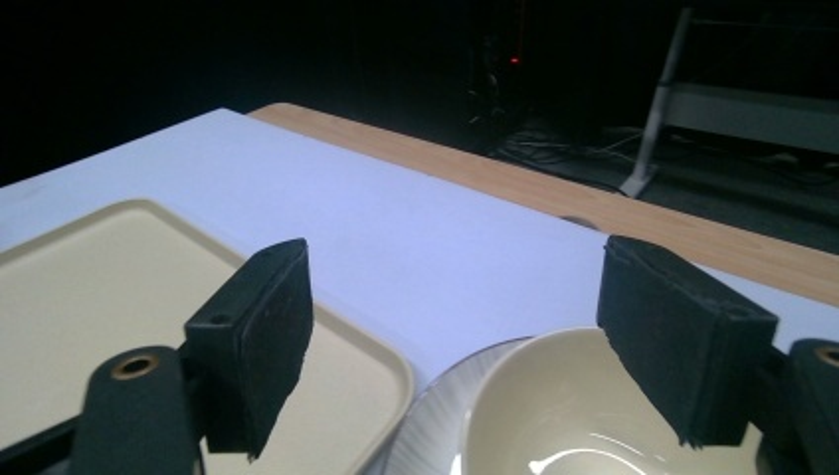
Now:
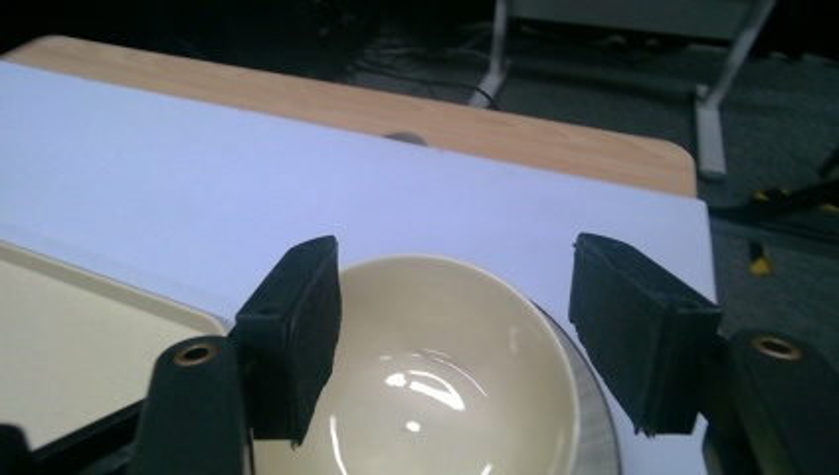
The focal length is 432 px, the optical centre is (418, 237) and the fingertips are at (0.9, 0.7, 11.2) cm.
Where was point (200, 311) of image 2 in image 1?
[389, 345]
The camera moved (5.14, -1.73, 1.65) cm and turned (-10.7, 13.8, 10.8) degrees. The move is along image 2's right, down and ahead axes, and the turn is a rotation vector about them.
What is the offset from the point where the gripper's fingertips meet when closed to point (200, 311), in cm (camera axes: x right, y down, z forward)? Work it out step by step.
Match in image 1: (389, 345)
Lens distortion: small
With the camera's turn undone = (389, 345) rotated by (10.7, -13.8, -10.8) degrees = (297, 278)
Disparity in x = 297 - 200 = 97 px
Pixels from centre = 297 - 418 = -121 px
Depth = (focal length * move right - pixels from centre * move ahead) / disparity = (432 * 5.14 - (-121) * 1.65) / 97 = (2220.48 - (-199.65)) / 97 = 2420.13 / 97 = 24.9 cm
Right of the camera = (x - centre x) * depth / focal length = (200 - 418) * 24.9 / 432 = -12.6 cm
Down from the camera = (y - centre y) * depth / focal length = (311 - 237) * 24.9 / 432 = 4.3 cm
From the fingertips = (right, down, depth) - fingertips = (-12.6, 4.3, 24.9) - (0.9, 0.7, 11.2) = (-13.5, 3.6, 13.7) cm
Between the fingers? no
